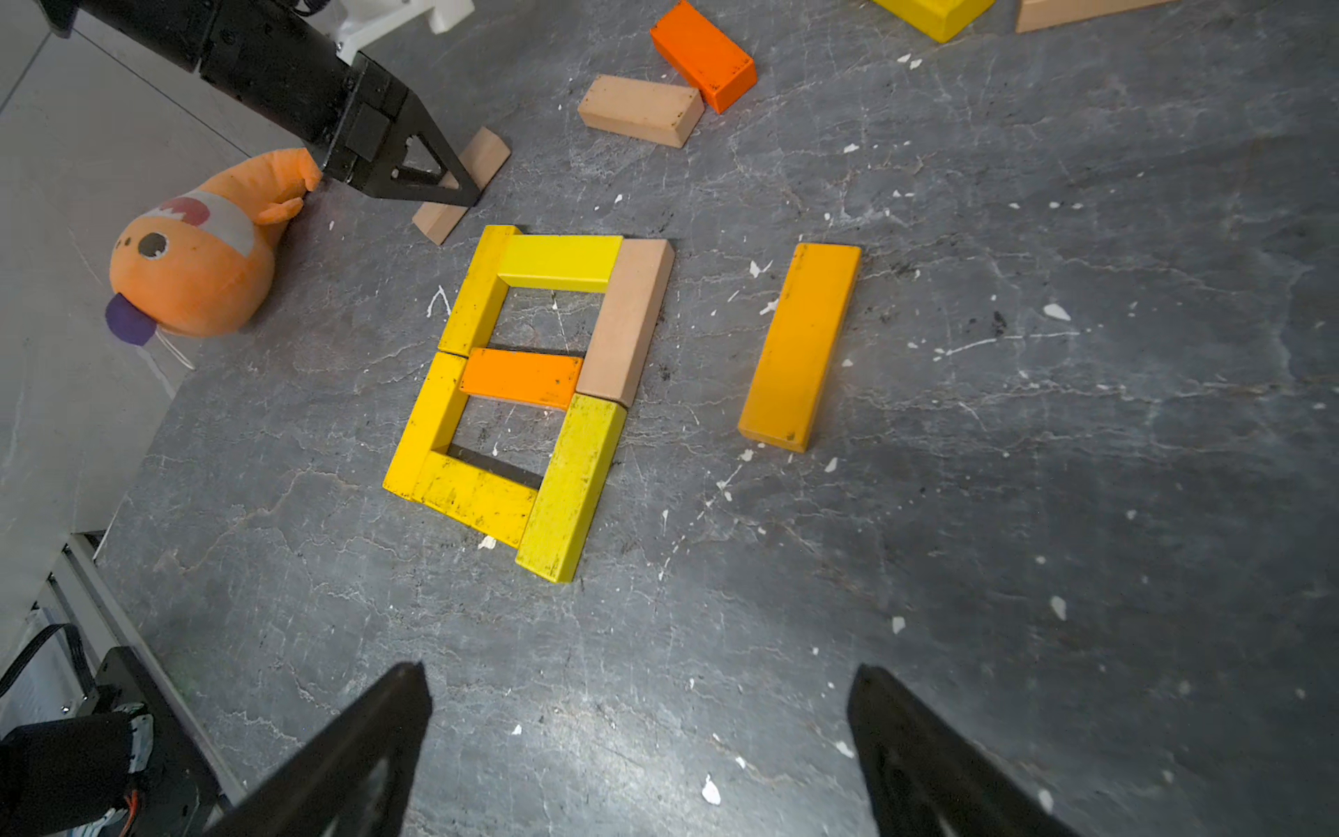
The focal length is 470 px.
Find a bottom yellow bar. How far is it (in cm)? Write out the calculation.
Position in the image: (593, 425)
Edge pixels: (543, 479), (598, 497)
Span in the image = √((598 - 543)² + (497 - 479)²) = 58 px
Physical span ≈ 3.2 cm
Depth = focal length · physical span / span in the image = 470 · 3.2 / 58 = 25.9 cm
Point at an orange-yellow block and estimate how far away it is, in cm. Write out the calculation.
Position in the image: (820, 280)
Edge pixels: (770, 443), (828, 245)
Span in the image = √((828 - 770)² + (443 - 245)²) = 206 px
Physical span ≈ 9.3 cm
Depth = focal length · physical span / span in the image = 470 · 9.3 / 206 = 21.2 cm
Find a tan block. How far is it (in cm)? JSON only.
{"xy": [653, 111], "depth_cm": 29.7}
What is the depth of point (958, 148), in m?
0.224
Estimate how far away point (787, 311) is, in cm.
21.9
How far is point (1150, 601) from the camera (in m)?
0.154
